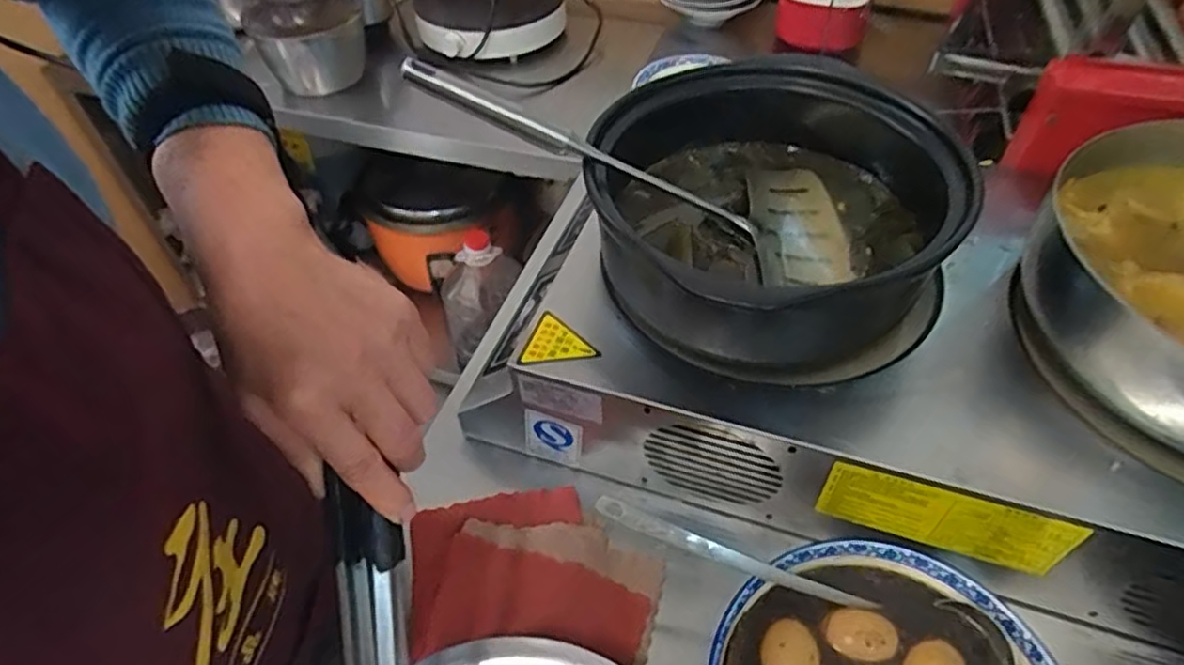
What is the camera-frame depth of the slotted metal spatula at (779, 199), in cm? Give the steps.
Opposite edges: (401, 76), (830, 197)
True size parallel to the image plane ≈ 34.9 cm
Size in the image = √((830 - 401)² + (197 - 76)²) = 446 px
Focal length ≈ 690 px
Distance = focal length × true size / size in the image = 690 × 34.9 / 446 = 54.0 cm
